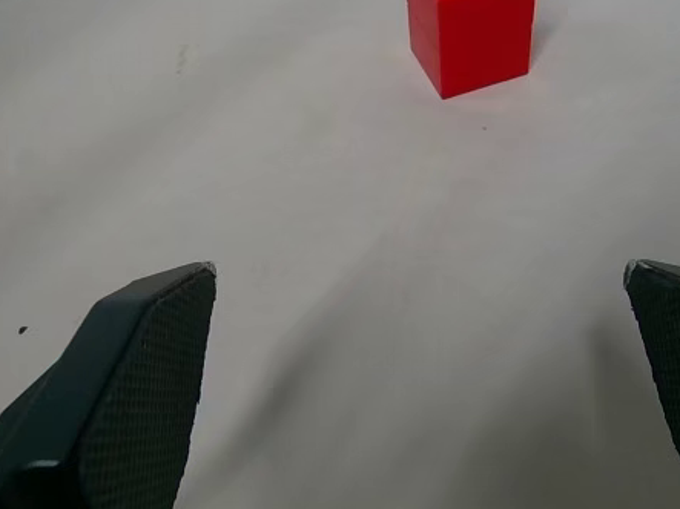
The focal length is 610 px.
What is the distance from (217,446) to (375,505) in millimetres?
35

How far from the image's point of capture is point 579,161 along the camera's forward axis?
15.4 centimetres

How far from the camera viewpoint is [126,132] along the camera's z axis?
0.632 feet

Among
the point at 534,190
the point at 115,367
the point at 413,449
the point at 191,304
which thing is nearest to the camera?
the point at 115,367

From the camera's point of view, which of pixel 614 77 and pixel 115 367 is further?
pixel 614 77

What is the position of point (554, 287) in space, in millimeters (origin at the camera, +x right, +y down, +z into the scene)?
(48, 7, 135)

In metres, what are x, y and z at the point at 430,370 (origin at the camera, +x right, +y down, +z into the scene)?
(0.019, 0.024, 0.130)

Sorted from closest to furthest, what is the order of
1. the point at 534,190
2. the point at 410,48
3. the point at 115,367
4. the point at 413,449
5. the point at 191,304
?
the point at 115,367, the point at 191,304, the point at 413,449, the point at 534,190, the point at 410,48

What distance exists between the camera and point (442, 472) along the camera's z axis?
11.7 centimetres

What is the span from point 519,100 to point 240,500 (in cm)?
12.7

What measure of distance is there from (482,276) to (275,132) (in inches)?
3.08

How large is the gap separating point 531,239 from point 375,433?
0.190 feet

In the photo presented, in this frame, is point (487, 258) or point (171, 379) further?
point (487, 258)

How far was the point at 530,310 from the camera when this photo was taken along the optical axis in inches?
5.23

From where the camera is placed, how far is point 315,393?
0.132 meters

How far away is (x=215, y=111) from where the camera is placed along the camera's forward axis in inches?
7.53

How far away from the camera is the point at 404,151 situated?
168 millimetres

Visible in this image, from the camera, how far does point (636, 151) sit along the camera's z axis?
0.153 m

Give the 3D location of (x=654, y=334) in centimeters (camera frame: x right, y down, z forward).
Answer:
(4.9, 1.2, 9.3)

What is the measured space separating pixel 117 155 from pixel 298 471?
11.4cm

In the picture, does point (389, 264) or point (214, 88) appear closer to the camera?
point (389, 264)

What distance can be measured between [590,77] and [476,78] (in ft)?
0.108

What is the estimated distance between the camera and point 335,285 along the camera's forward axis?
147 mm
